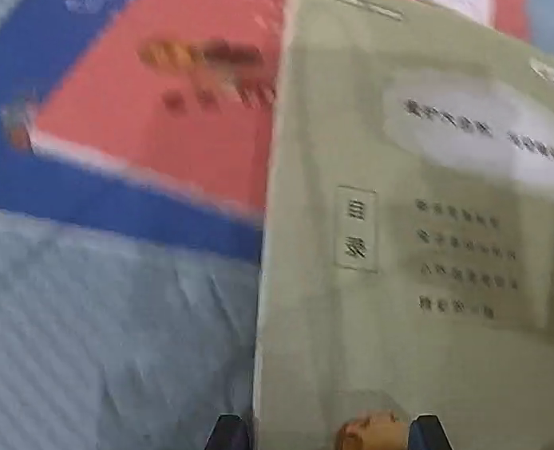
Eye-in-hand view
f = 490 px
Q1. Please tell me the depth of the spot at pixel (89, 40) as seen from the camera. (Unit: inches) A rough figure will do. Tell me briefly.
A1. 6 in or so.

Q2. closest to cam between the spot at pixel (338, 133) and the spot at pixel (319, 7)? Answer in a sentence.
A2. The spot at pixel (338, 133) sits closer.

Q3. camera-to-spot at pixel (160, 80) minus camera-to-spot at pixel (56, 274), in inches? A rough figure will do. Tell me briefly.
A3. About 1 in further away.

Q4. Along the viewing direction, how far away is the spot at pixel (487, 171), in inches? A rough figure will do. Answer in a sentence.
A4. The depth is 6 in.

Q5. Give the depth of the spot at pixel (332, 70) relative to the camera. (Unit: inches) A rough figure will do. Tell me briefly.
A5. 6 in or so.

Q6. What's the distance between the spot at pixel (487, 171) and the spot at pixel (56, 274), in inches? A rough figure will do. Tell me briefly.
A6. Looks like 6 in.

